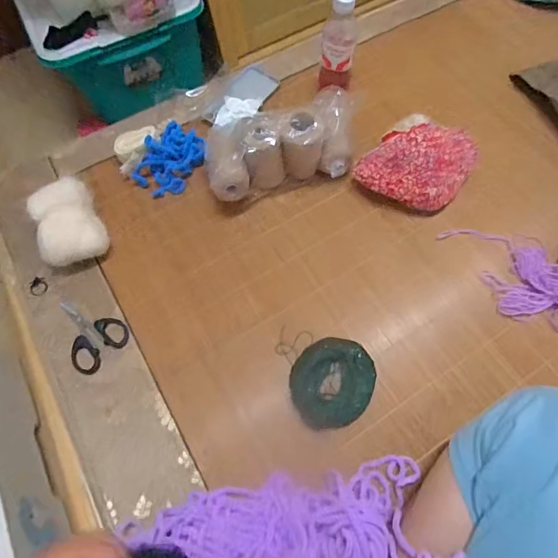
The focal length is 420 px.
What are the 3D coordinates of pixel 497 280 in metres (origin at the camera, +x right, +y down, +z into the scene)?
(0.311, 0.001, 0.579)

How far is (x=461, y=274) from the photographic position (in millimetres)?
601

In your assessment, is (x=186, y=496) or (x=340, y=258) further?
(x=340, y=258)

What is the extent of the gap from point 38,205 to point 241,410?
392 millimetres

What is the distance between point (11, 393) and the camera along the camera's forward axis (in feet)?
3.012

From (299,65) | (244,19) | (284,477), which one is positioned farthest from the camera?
(244,19)

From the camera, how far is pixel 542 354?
54.1cm

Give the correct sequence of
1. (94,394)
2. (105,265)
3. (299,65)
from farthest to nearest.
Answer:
1. (299,65)
2. (105,265)
3. (94,394)

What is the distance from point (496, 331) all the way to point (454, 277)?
9.2 centimetres

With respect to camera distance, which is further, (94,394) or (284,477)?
(94,394)

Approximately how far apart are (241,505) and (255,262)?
30.2cm

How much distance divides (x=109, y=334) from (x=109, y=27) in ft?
3.328

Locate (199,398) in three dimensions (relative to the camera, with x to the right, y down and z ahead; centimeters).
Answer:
(-10.0, 15.1, 55.7)

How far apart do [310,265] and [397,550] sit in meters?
0.344

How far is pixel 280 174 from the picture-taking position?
2.106 ft

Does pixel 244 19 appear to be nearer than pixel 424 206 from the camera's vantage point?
No

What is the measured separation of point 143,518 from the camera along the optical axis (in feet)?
1.682

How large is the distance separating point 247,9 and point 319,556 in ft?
4.871

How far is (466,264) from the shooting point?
0.606 metres

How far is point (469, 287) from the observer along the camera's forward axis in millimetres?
592

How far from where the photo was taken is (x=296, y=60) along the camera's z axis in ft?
2.575

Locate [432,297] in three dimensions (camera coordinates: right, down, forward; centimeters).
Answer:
(22.2, 2.5, 59.5)

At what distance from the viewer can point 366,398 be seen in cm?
53.3
